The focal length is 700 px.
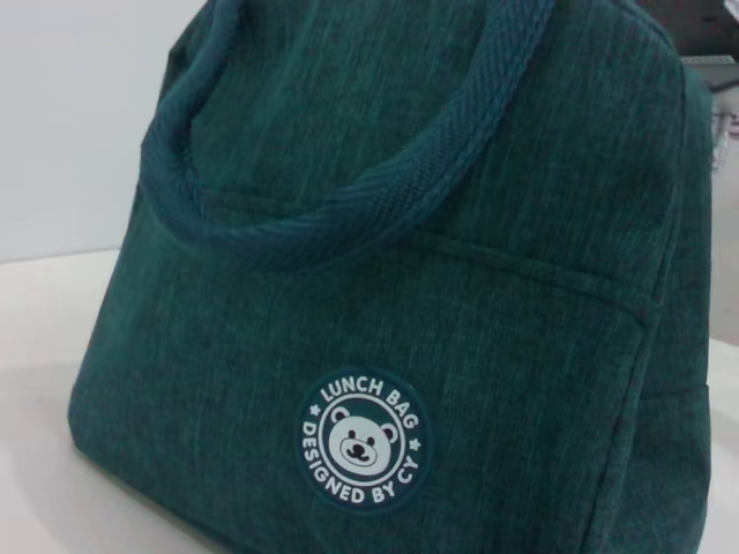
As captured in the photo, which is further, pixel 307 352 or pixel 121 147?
pixel 121 147

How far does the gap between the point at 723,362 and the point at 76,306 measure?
21.89 inches

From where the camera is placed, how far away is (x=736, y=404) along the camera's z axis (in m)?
0.543

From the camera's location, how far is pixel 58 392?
0.321 metres

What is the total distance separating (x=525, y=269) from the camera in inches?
6.96

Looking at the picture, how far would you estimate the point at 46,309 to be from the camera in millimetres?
407

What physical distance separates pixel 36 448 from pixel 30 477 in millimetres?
20

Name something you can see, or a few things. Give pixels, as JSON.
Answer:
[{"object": "round bear badge", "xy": [364, 441]}]

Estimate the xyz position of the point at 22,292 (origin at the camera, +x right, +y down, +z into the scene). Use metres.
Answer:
(-0.202, 0.007, 0.422)

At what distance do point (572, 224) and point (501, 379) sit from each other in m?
0.042

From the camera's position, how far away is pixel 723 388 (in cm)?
57.6

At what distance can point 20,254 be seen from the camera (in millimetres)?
468

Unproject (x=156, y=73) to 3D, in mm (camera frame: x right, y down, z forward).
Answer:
(-151, -152, 519)

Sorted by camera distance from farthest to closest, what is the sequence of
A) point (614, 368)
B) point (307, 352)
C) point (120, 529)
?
point (120, 529) > point (307, 352) > point (614, 368)

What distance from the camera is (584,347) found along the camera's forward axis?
0.172 metres

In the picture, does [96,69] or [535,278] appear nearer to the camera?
[535,278]

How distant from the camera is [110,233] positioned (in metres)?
0.532

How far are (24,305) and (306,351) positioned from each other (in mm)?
270
